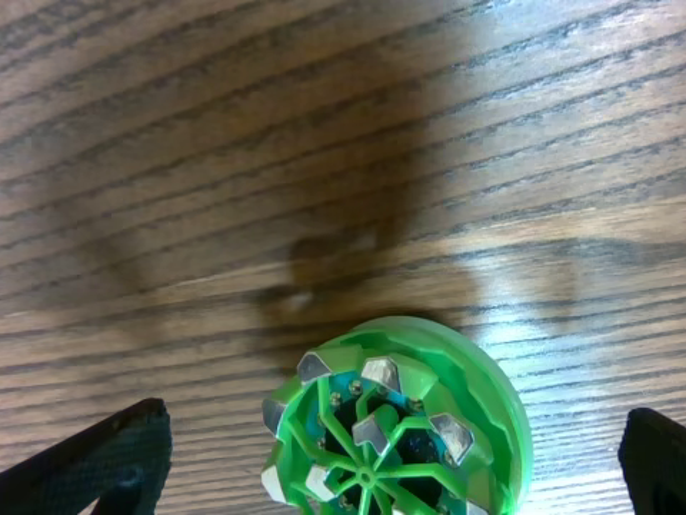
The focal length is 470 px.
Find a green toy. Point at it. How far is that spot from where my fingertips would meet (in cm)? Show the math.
Where the fingertips would meet: at (395, 423), depth ≈ 9.5 cm
Green toy: at (395, 421), depth ≈ 8.4 cm
Forward = object depth - fingertip depth = 8.4 - 9.5 = -1.1 cm
Right of the fingertips ≈ 0.0 cm
Down from the fingertips ≈ -0.4 cm
Straight-line distance = √(forward² + right² + down²) = √((-1.1)² + 0.0² + (-0.4)²) = 1.2 cm
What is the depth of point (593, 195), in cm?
9.6
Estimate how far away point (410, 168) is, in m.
0.093
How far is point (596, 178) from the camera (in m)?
0.094
